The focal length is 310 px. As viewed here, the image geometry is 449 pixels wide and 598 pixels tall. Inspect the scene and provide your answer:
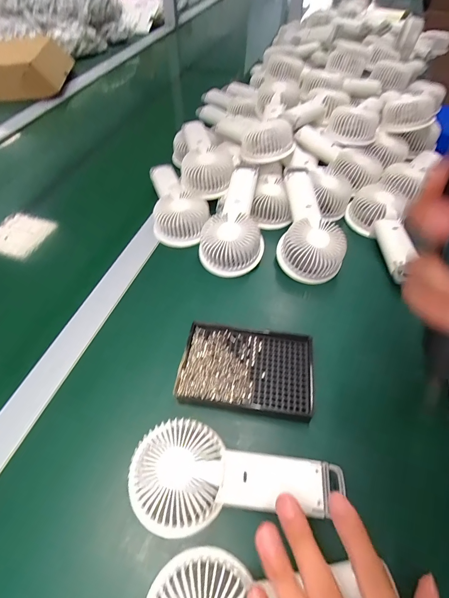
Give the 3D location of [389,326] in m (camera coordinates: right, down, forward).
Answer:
(0.216, 0.036, 0.405)

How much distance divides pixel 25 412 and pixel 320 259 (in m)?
0.537

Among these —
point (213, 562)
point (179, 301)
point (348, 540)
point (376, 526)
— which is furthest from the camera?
point (179, 301)

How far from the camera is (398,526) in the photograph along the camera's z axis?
11.47 inches

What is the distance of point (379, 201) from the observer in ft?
1.524

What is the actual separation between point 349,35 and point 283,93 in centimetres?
47.1

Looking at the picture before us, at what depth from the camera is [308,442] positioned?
34.2 cm

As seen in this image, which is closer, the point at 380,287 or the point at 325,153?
the point at 380,287

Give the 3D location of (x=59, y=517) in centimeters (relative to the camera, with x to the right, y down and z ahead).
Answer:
(-28.9, 38.3, 53.9)

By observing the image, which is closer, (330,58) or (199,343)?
(199,343)

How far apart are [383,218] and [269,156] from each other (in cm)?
19.6

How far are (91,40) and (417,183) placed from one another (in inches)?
37.78

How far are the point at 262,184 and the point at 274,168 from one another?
0.211ft

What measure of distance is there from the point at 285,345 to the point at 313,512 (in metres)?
0.157

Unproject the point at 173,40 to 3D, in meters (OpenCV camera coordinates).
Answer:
(-0.187, -0.948, 1.124)

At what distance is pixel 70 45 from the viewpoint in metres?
0.848

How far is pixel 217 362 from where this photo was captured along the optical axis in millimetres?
336

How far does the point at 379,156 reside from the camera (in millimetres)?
550

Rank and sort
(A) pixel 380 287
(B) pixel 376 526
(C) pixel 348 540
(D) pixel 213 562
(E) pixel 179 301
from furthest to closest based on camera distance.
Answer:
(E) pixel 179 301 > (A) pixel 380 287 > (B) pixel 376 526 > (D) pixel 213 562 > (C) pixel 348 540

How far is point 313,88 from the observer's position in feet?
2.023

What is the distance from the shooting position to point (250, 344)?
0.350 meters

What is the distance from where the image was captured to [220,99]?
0.677 m

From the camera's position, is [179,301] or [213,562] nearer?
[213,562]
